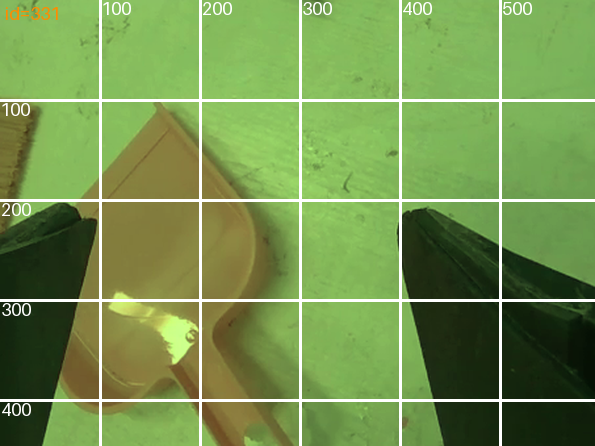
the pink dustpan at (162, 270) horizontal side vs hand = Left
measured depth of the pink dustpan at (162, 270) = 32.7 centimeters
